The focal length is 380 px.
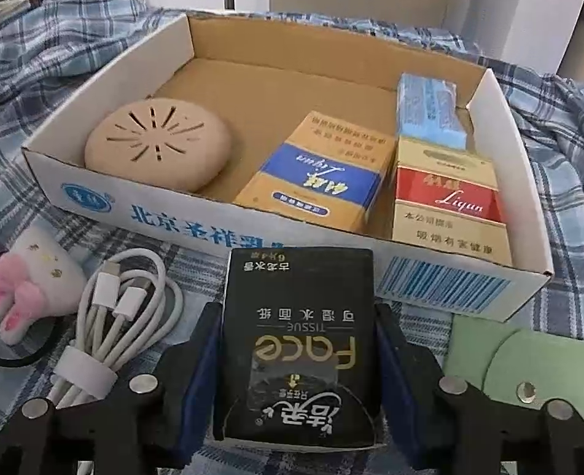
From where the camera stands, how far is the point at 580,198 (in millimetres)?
191

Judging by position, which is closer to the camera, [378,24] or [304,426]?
[304,426]

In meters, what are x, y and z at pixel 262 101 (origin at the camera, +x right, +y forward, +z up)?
(-0.020, 0.241, 0.091)

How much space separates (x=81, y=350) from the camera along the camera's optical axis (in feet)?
0.39

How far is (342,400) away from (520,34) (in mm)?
1310

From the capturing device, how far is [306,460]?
0.381 feet

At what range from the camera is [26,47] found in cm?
27.7

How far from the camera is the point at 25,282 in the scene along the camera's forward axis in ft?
0.40

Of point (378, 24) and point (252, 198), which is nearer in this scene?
point (252, 198)

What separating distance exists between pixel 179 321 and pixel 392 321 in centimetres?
8.5

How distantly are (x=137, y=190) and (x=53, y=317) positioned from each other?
0.07 meters

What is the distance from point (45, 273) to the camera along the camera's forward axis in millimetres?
129

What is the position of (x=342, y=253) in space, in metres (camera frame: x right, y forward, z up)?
(0.016, 0.122, -0.005)

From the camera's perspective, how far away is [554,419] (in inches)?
2.41

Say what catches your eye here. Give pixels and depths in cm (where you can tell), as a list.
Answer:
- white cable (123, 320)
- blue-and-gold pack (318, 179): 17.1 cm
- box (491, 112): 21.1 cm
- beige perforated disc (158, 144): 18.5 cm
- red-and-cream pack (445, 198): 16.2 cm
- pale blue packet (429, 106): 20.5 cm

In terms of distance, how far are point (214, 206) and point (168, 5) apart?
1.72 metres

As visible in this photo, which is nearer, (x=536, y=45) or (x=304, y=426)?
(x=304, y=426)

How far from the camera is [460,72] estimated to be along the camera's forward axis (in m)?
0.23
